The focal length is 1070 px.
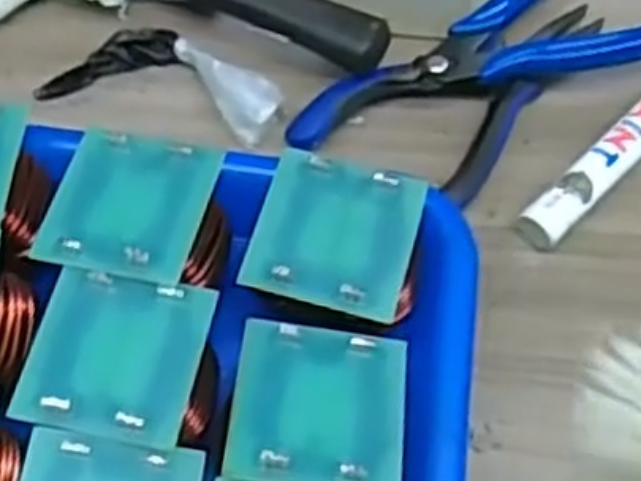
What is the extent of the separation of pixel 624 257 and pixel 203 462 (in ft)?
0.551

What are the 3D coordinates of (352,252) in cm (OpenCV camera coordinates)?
(0.9, 0.3, 30.4)

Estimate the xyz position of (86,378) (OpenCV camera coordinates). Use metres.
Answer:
(-0.062, 0.036, 0.286)

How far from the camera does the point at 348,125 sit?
0.385 metres

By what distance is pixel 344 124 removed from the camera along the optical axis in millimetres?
385

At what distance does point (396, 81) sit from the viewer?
377mm

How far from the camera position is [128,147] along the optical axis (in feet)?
1.049

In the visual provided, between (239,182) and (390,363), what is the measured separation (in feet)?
0.228

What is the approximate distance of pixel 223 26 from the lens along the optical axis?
41.4cm

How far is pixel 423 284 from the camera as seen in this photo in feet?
1.050

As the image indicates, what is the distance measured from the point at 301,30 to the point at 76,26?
90 mm

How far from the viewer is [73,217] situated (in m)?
0.309

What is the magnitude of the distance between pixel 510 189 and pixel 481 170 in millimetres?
18

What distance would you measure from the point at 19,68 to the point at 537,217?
194mm

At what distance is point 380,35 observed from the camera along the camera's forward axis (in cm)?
37.3

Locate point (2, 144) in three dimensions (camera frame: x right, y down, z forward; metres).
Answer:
(-0.094, -0.029, 0.317)

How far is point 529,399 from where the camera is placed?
33.8cm
